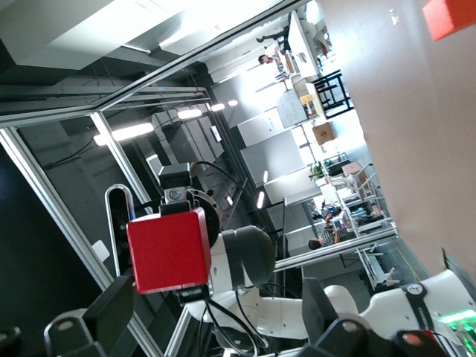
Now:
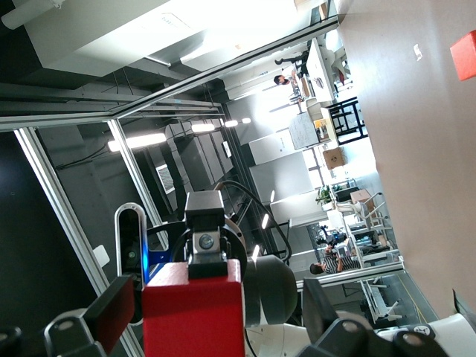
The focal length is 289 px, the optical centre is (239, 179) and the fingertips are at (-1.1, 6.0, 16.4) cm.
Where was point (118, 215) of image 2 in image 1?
[108, 198]
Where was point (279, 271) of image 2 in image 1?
[257, 238]
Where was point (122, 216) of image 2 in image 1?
[111, 199]
